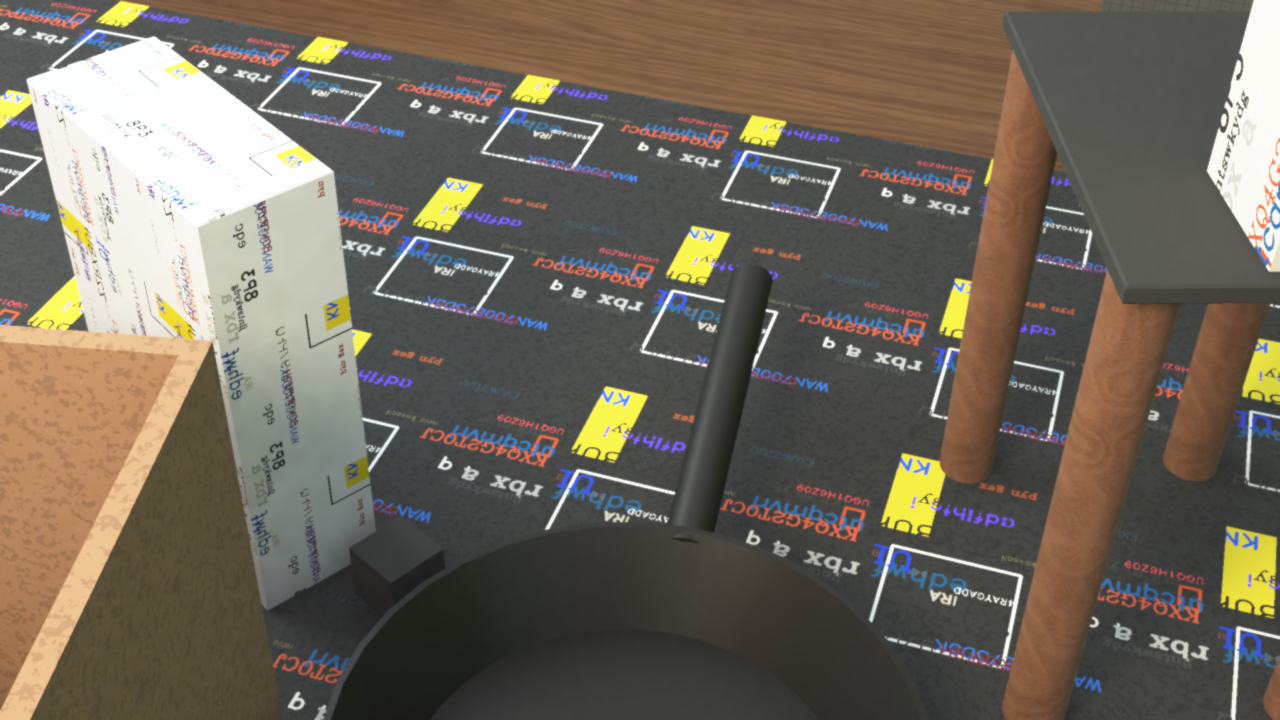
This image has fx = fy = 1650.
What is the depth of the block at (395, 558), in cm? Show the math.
True span ≈ 4.2 cm
Edge pixels: (355, 590), (426, 535)
Span in pixels = √((426 - 355)² + (590 - 535)²) = 90 px
Distance = focal length · true span / span in pixels = 1650 · 4.2 / 90 = 77.0 cm
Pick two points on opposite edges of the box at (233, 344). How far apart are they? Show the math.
True span ≈ 25.6 cm
Edge pixels: (158, 40), (295, 594)
Span in pixels = √((295 - 158)² + (594 - 40)²) = 571 px
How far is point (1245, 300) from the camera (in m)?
0.550
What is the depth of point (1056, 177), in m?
1.048
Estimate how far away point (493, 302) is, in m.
0.935
